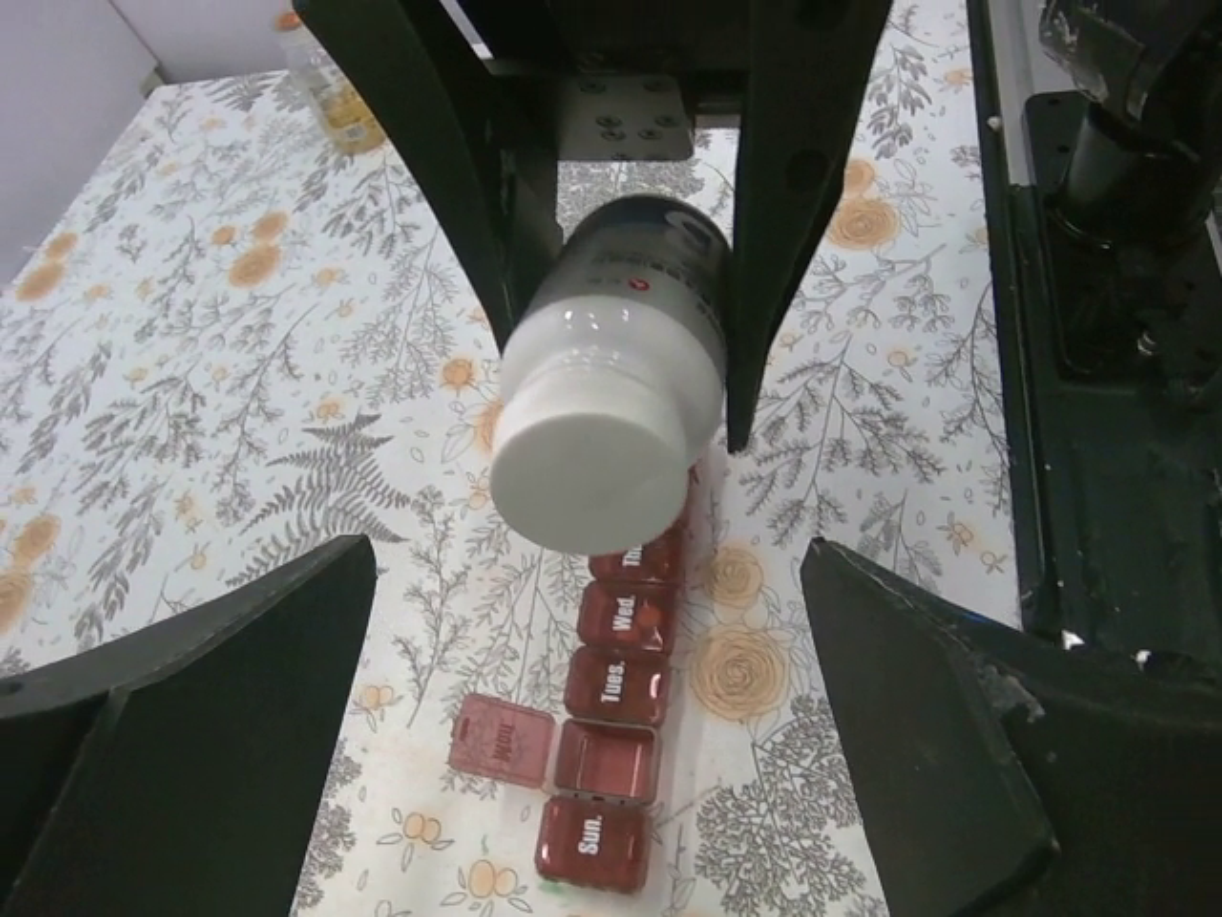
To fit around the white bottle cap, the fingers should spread 3.7 cm.
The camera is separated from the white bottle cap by 14.4 cm.
